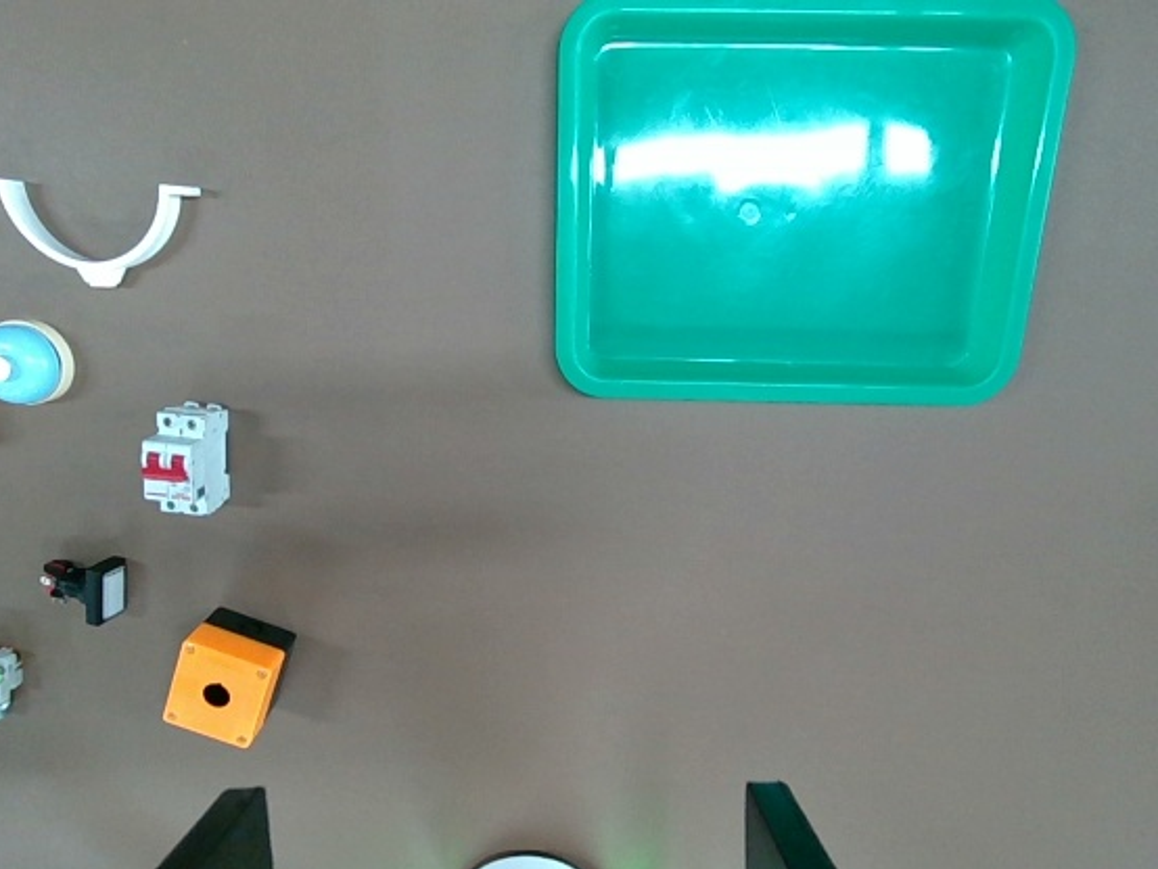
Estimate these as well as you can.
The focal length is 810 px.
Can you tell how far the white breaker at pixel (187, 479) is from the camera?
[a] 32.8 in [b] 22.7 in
b
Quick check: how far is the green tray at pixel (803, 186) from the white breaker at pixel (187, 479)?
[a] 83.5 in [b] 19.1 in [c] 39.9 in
b
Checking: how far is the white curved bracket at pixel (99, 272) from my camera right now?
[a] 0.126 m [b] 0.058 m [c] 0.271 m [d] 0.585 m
d
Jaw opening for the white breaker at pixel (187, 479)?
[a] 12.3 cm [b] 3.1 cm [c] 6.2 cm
c
